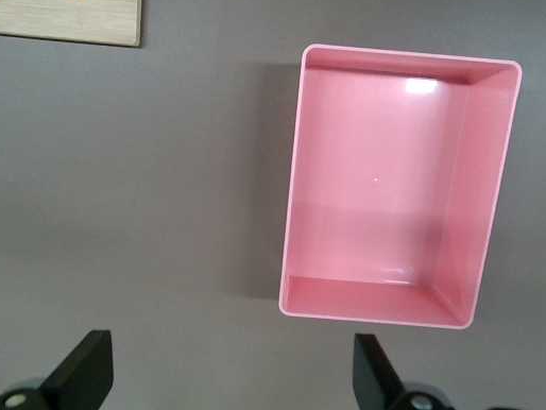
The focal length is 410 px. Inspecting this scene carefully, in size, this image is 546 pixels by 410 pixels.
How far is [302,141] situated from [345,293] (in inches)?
8.54

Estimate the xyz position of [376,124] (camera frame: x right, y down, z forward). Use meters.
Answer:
(0.140, -0.109, 0.558)

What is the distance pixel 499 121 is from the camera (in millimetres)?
482

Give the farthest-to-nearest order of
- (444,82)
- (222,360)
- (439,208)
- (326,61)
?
(222,360)
(439,208)
(444,82)
(326,61)

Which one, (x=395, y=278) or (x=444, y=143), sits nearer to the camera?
(x=444, y=143)

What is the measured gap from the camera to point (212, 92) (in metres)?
0.55

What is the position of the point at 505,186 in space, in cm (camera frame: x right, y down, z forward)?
(32.5, -2.6, 57.8)

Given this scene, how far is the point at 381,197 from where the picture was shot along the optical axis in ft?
1.91

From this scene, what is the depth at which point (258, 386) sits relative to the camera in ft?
2.14

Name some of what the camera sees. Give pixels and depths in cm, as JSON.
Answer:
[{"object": "bin", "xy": [378, 201], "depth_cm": 58.3}]

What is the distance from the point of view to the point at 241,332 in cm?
63.0

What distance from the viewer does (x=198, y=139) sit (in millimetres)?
564

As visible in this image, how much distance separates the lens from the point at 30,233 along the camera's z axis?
594mm

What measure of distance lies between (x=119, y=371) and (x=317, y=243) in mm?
371

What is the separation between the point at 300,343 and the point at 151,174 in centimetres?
33.7

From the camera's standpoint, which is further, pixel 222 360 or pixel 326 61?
pixel 222 360

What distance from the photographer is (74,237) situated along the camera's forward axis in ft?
1.96

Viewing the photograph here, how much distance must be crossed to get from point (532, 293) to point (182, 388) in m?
0.55
